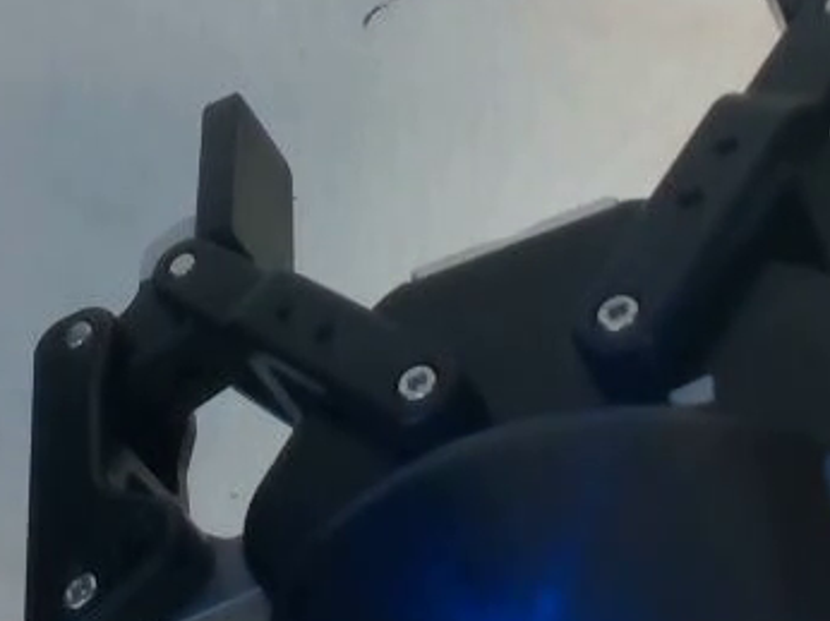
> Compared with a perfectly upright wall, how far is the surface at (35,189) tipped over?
Approximately 90°.
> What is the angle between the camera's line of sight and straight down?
Approximately 44°.
